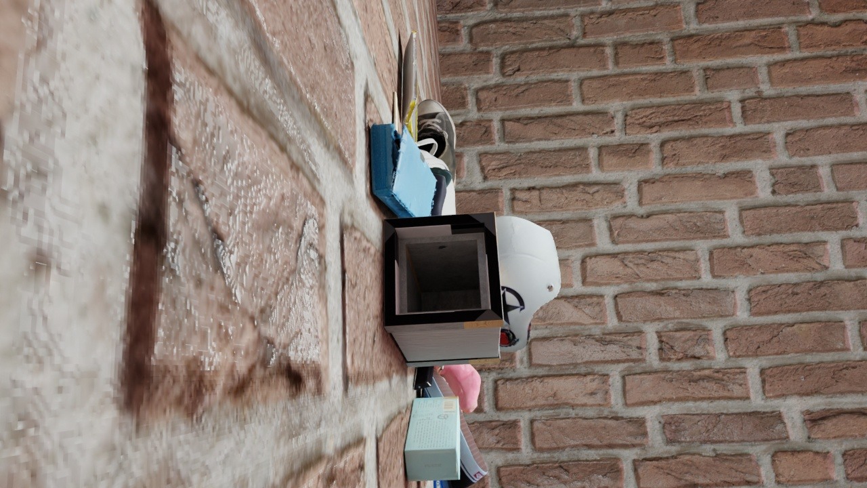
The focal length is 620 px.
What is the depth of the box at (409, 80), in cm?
116.3
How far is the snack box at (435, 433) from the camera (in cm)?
93.6
